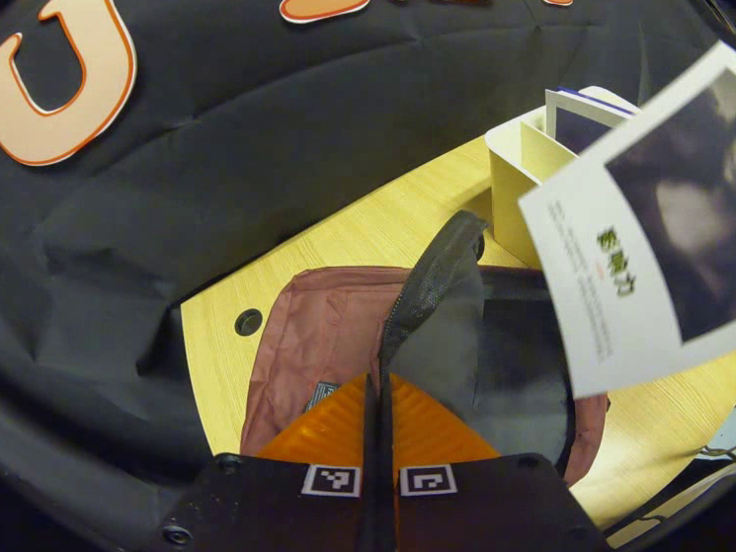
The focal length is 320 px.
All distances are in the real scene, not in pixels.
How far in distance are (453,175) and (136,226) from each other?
0.593 metres

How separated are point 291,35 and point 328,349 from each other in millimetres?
438

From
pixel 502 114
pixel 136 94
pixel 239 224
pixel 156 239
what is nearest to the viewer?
pixel 136 94

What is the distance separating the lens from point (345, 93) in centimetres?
38.9

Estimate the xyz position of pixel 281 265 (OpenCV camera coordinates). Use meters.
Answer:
(-0.163, -0.022, 0.576)

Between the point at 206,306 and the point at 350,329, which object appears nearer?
the point at 350,329

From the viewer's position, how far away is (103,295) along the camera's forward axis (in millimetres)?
414

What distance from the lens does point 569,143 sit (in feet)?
1.075

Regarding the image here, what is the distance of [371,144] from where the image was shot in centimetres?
50.2

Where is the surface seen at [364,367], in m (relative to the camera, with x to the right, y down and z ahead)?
(-0.004, 0.115, 0.336)

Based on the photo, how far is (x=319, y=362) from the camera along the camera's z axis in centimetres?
34.1

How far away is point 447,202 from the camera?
0.562 meters

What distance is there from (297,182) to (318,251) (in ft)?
0.495

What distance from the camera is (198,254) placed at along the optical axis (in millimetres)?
501

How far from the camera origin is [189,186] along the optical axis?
0.388 m

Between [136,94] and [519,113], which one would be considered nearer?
[136,94]

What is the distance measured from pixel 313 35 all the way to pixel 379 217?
1.251 feet
